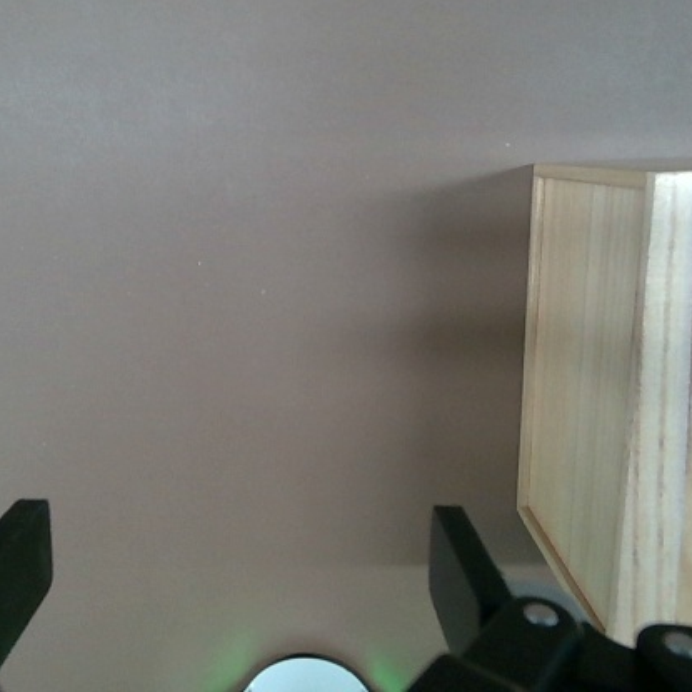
1. How much more must the gripper move forward for its fingers to be level with the block? [centimeters] Roughly is fine.
25 cm
2. Where's the block relative to the claw, left or right?
right
